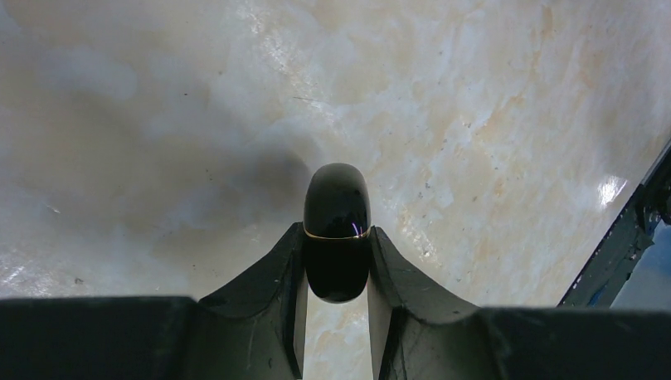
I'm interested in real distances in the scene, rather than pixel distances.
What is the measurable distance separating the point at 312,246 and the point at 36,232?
91mm

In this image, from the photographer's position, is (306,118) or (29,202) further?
(306,118)

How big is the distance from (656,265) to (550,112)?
0.44 m

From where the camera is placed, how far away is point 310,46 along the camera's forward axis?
15.0 centimetres

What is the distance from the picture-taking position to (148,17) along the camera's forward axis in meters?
0.12

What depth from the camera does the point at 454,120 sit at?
0.21 m

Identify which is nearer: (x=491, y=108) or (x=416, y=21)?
(x=416, y=21)

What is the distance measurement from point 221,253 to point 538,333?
0.14 metres

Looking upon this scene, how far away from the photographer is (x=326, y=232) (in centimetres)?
11.1

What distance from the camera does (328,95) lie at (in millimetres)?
161

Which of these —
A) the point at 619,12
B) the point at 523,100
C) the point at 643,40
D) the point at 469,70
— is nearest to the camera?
the point at 469,70

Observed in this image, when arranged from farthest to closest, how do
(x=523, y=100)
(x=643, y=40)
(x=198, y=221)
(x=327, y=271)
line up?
1. (x=643, y=40)
2. (x=523, y=100)
3. (x=198, y=221)
4. (x=327, y=271)

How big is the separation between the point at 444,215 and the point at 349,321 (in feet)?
0.29

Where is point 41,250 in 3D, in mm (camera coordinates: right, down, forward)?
(-98, 20, 119)

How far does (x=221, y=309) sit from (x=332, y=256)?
0.160ft

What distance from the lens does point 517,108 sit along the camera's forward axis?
24.0cm

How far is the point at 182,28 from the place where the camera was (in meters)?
0.12

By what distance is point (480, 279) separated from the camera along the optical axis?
275 mm

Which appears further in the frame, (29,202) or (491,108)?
(491,108)

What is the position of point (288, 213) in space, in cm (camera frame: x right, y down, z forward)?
(-2.2, 1.1, 16.6)

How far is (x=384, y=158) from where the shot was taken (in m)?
0.19

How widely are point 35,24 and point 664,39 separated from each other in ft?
1.55

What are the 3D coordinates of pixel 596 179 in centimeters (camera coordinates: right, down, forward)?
(25.1, -1.0, 34.0)
